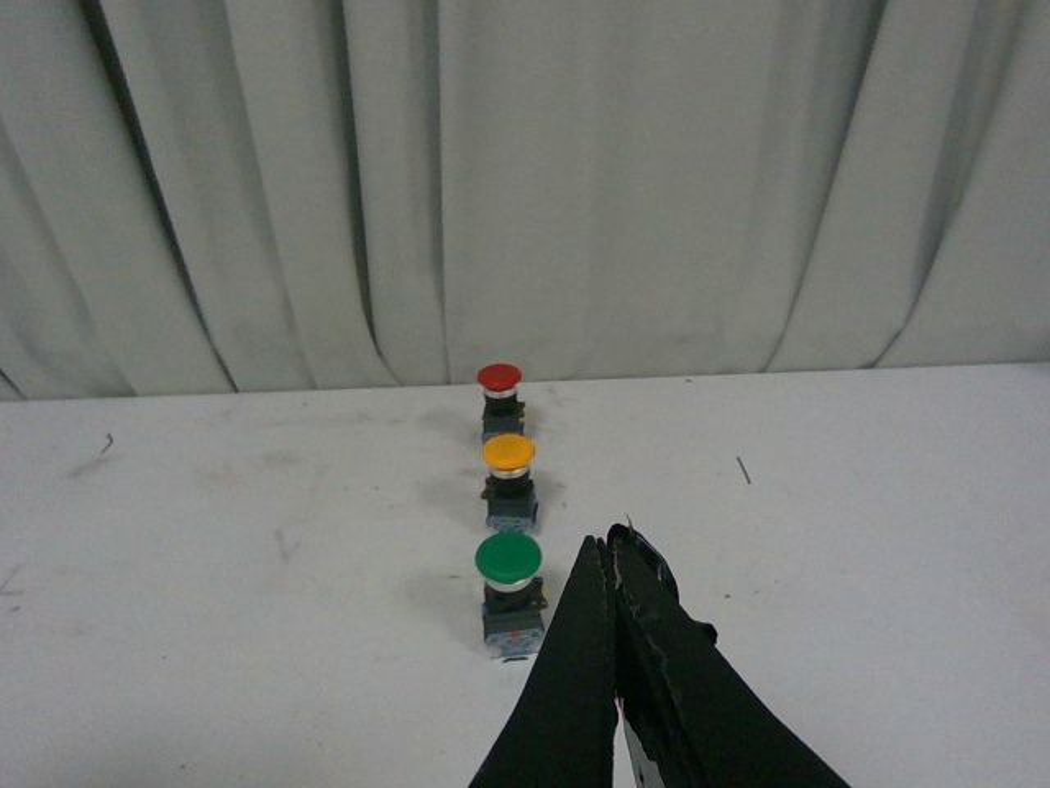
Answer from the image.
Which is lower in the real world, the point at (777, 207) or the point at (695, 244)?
The point at (695, 244)
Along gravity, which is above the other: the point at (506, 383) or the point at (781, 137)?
The point at (781, 137)
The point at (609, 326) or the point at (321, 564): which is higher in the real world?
The point at (609, 326)
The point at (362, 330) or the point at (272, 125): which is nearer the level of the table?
The point at (362, 330)
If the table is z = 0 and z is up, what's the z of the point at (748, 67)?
29.7 cm
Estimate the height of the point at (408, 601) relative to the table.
0.0 cm
